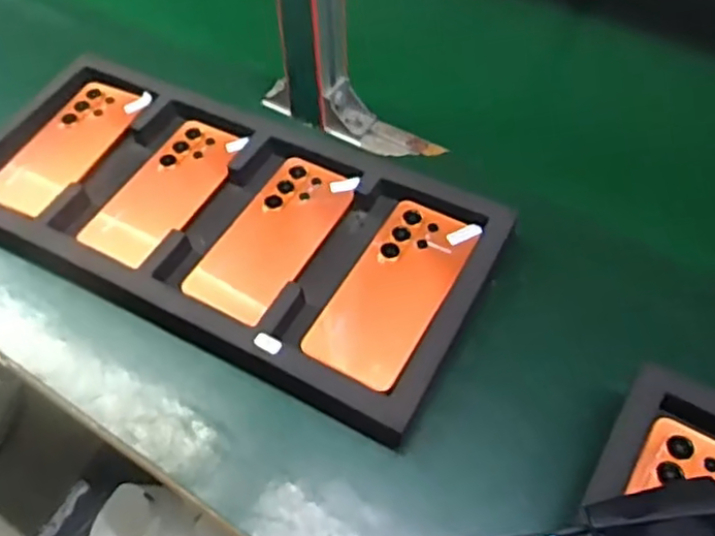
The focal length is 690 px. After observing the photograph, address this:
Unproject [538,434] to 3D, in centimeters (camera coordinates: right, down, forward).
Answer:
(13.1, 12.1, 50.6)

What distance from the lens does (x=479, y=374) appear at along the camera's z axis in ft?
1.73

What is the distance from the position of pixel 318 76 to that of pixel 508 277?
0.835 ft

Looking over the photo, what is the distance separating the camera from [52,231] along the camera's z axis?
22.99 inches

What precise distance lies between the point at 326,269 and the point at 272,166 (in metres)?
0.13

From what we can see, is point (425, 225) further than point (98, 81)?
No

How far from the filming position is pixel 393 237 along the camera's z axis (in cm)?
58.3

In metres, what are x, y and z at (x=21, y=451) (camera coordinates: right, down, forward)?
(-0.636, 0.347, 1.270)

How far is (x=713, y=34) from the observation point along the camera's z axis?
42.64 inches

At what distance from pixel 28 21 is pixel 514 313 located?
2.256 feet

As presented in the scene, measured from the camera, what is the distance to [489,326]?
0.55 meters

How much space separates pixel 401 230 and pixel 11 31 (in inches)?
22.75

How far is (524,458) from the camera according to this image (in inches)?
19.82

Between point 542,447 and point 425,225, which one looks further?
point 425,225

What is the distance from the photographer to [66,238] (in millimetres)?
580

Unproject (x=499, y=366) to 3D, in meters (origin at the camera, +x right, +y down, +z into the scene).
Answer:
(0.110, 0.076, 0.536)

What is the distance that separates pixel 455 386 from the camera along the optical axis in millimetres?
527

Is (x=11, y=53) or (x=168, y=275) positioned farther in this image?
(x=11, y=53)

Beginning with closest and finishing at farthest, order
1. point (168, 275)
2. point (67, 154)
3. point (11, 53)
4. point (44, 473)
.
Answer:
point (168, 275) < point (67, 154) < point (11, 53) < point (44, 473)

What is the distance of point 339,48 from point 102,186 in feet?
0.84

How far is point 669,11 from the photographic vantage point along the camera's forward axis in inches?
45.79

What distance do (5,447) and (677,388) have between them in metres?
1.21

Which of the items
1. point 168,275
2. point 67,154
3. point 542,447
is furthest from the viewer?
point 67,154
